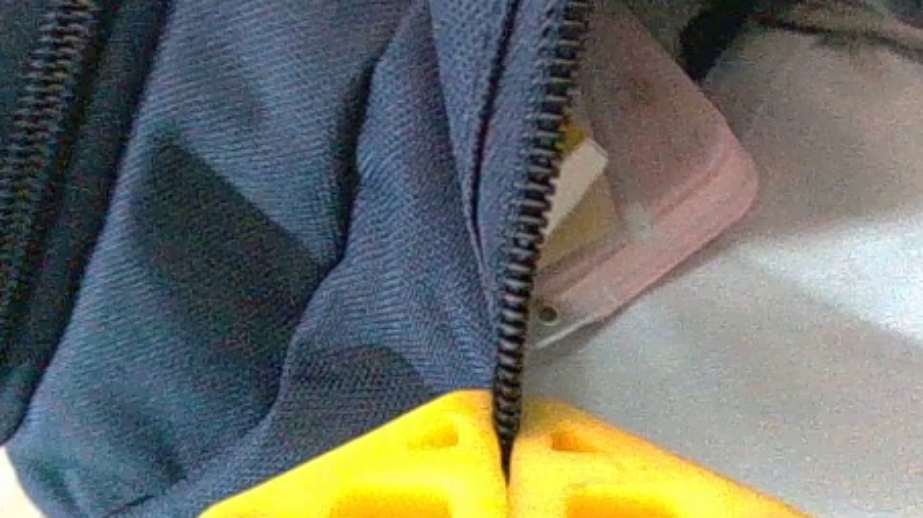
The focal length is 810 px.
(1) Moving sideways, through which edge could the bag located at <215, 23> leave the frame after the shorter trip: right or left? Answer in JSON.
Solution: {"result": "left"}
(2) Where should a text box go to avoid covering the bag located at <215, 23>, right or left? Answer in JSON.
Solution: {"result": "right"}
